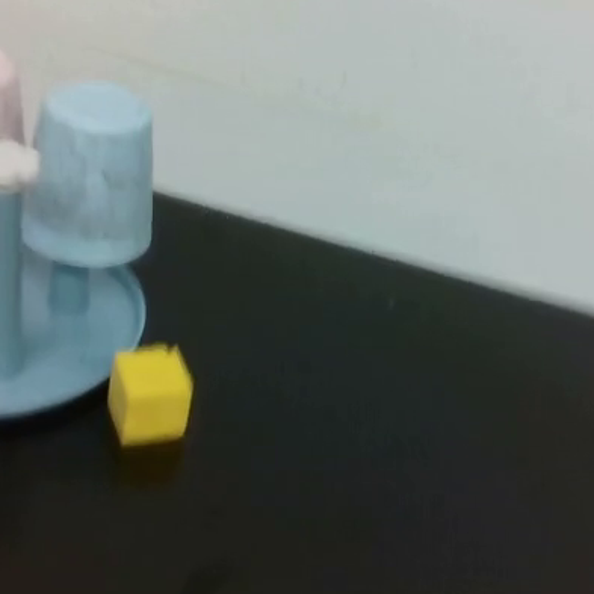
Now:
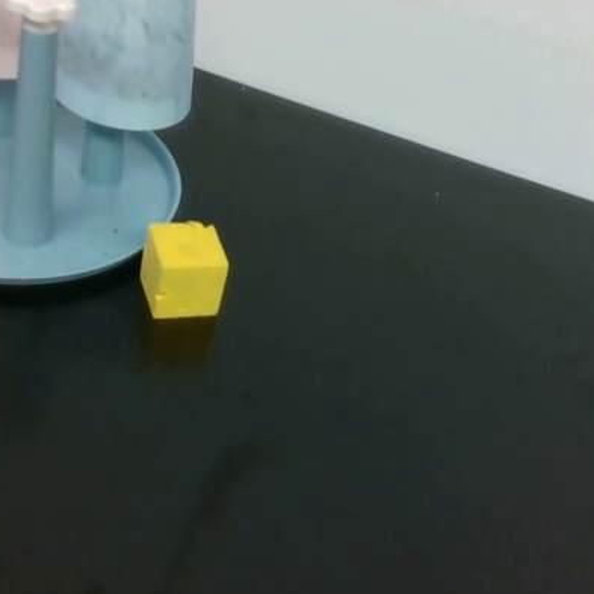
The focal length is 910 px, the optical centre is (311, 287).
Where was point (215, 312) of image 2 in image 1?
[182, 433]
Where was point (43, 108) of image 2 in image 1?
[9, 259]
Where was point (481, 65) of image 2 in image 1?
[424, 181]
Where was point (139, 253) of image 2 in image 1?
[106, 381]
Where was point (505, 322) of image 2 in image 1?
[457, 427]
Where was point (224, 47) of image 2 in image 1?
[184, 172]
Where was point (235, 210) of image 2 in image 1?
[199, 327]
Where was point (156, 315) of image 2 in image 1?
[124, 442]
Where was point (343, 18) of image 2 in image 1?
[294, 143]
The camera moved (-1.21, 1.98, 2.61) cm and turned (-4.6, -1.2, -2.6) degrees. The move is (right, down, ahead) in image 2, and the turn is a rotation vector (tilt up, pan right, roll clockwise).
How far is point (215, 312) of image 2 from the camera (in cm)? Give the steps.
Match in image 1: (182, 433)
Lens distortion: small
Corrected for the turn = (182, 433) rotated by (4.6, 1.2, 2.6) degrees = (198, 353)
Shift in y = 353 - 312 = 41 px
Pixels from centre = 353 - 287 = 66 px
Depth = (focal length * move down - pixels from centre * move ahead) / shift = (910 * 1.98 - 66 * 2.61) / 41 = (1801.8 - 172.26) / 41 = 1629.54 / 41 = 39.7 cm
